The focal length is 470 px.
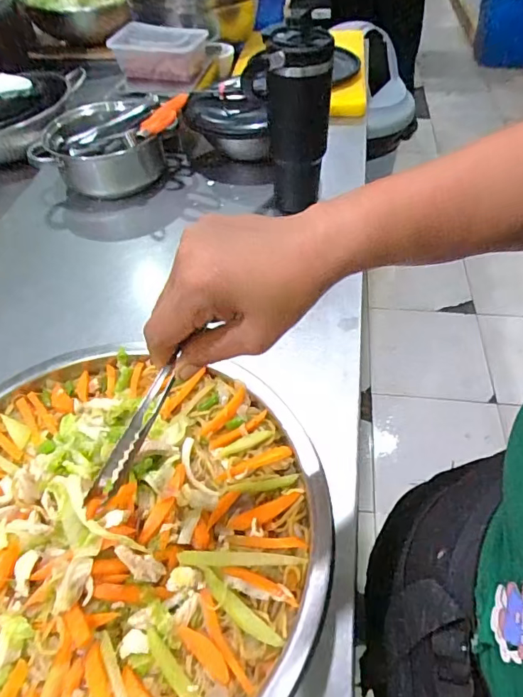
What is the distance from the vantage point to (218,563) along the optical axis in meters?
0.348

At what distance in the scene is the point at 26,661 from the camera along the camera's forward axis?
1.012 ft

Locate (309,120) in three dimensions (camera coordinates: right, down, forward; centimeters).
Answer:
(8.1, -38.4, 78.3)

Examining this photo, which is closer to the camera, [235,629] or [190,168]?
[235,629]

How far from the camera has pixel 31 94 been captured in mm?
1053

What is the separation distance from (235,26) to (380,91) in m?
0.606

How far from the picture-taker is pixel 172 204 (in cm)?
79.5

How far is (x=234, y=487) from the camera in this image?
0.391m

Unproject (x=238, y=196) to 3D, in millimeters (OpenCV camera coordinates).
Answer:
(-40, -262, 807)

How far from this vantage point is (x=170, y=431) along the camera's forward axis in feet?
1.348

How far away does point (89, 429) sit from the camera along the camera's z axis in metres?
0.400

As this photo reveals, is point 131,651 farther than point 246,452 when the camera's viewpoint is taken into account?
No

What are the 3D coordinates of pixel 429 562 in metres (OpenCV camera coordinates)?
(0.114, 0.145, 0.316)

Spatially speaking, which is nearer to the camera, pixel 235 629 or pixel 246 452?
pixel 235 629

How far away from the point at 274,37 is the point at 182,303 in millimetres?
539

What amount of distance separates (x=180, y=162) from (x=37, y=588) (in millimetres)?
770

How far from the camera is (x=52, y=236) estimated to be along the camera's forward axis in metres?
0.730

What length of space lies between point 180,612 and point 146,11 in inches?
52.02

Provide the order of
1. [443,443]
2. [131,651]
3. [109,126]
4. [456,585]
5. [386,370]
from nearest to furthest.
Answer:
1. [456,585]
2. [131,651]
3. [109,126]
4. [443,443]
5. [386,370]

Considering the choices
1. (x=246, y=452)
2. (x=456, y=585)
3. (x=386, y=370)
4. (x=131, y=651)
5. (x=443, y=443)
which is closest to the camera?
(x=456, y=585)

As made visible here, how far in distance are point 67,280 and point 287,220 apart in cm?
55.3

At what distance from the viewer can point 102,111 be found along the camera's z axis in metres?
0.839

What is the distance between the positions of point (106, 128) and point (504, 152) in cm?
74.2
